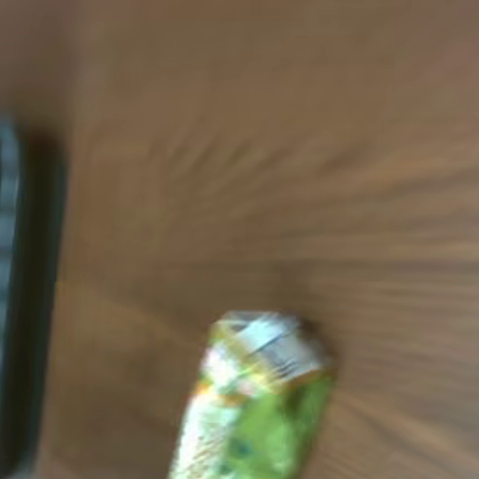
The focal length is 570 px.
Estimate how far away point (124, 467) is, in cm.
43.8
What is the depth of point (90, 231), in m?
0.472
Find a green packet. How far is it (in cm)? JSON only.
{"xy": [249, 428], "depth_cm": 29.3}
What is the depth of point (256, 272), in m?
0.338
